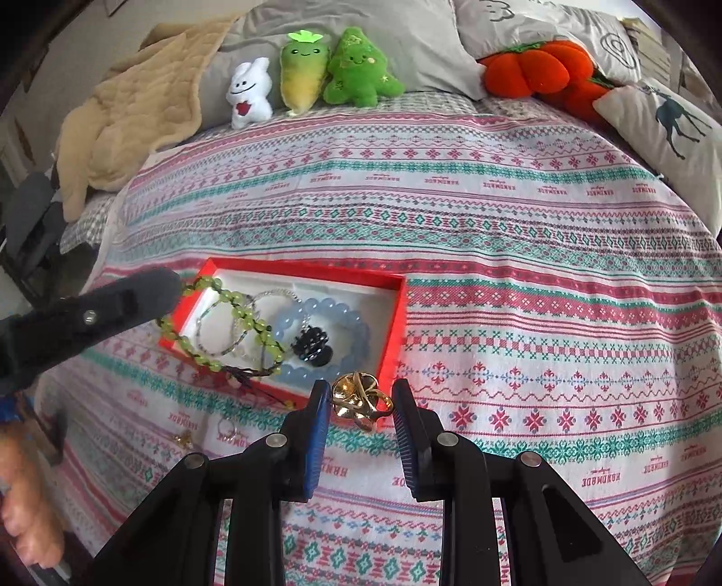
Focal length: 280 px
how much behind the gold knotted metal ornament near (357, 399) is the spot at pixel (409, 122)
Roughly is fine.
~8 in
Farther one, the shallow rectangular box near (397, 316) or the white plush near (248, 93)?
The white plush
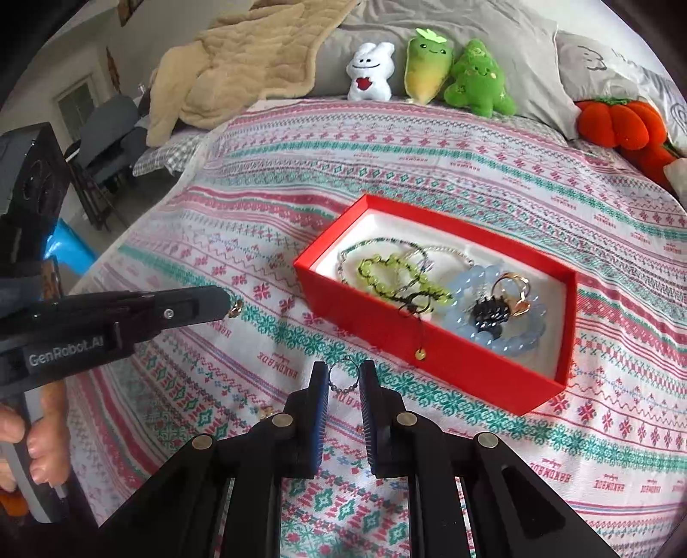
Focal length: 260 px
how much behind the spot at pixel (404, 440) is the red jewelry box near (378, 326)
Roughly is fine.
~3 in
Farther one, the spot at pixel (297, 204) or the spot at pixel (462, 371)?
The spot at pixel (297, 204)
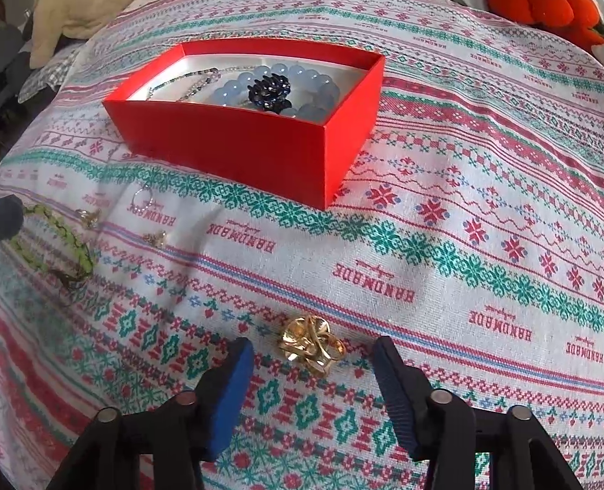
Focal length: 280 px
how much behind the spot at pixel (203, 447) is the patterned bedspread near (497, 205)
Roughly is fine.
~3 in
Farther one, the spot at pixel (402, 171) or the spot at pixel (463, 257)?
The spot at pixel (402, 171)
